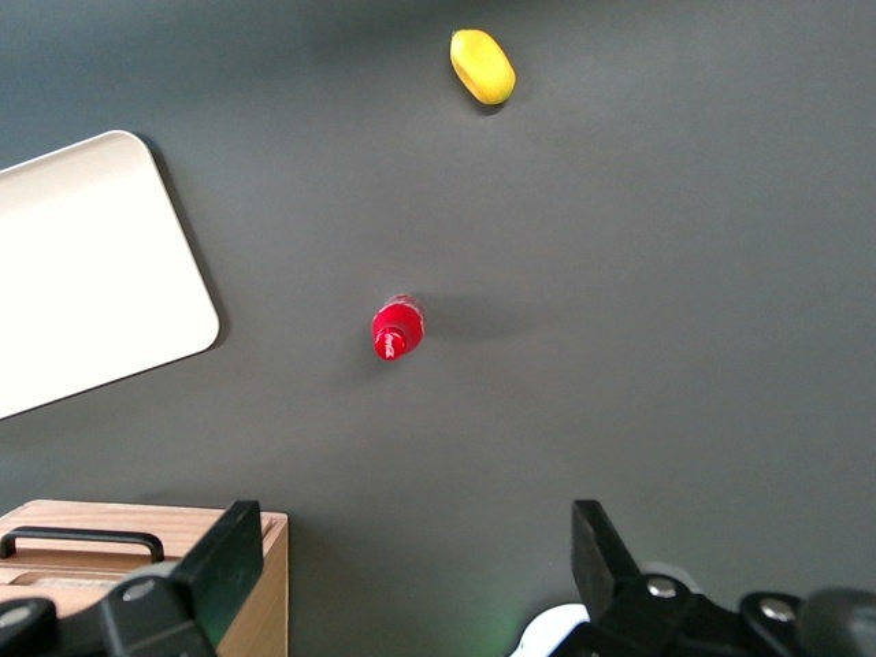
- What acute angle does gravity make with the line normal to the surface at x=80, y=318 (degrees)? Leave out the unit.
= 0
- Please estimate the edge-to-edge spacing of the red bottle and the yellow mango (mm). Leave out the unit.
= 227
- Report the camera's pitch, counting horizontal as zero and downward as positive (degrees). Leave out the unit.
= 80
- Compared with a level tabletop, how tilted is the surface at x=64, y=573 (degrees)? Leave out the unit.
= 78
